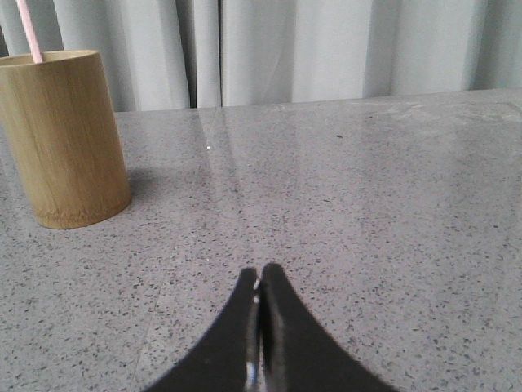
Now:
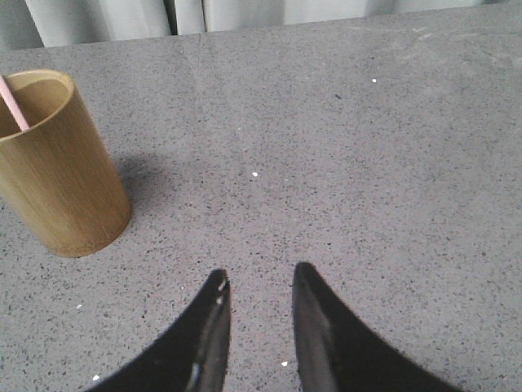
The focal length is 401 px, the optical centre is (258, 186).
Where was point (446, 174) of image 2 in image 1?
[448, 177]
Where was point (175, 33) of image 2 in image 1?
[194, 107]
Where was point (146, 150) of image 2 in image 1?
[154, 165]
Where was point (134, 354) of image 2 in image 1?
[110, 296]
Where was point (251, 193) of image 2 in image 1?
[252, 190]
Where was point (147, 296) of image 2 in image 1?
[133, 254]
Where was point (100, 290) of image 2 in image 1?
[85, 250]
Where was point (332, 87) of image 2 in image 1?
[333, 132]
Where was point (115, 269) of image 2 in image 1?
[104, 237]
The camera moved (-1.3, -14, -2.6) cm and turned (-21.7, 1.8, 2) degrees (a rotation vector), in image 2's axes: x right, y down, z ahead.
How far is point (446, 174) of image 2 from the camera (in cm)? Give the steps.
Same point in image 1: (448, 177)
Lens distortion: small
With the camera's turn undone = (448, 177) rotated by (21.7, -1.8, -2) degrees = (445, 10)
Disparity in y = 10 - 174 = -164 px
Pixels from centre = 10 - 186 = -176 px
Depth = (focal length * move down - pixels from centre * move ahead) / disparity = (401 * (-14) - (-176) * (-2.6)) / (-164) = (-5614 - 457.6) / (-164) = -6071.6 / (-164) = 37.0 cm
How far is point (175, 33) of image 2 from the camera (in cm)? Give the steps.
Same point in image 1: (194, 107)
Lens distortion: small
With the camera's turn undone = (194, 107) rotated by (21.7, -1.8, -2) degrees = (163, -71)
Disparity in y = -71 - 33 = -104 px
Pixels from centre = -71 - 186 = -257 px
Depth = (focal length * move down - pixels from centre * move ahead) / disparity = (401 * (-14) - (-257) * (-2.6)) / (-104) = (-5614 - 668.2) / (-104) = -6282.2 / (-104) = 60.4 cm
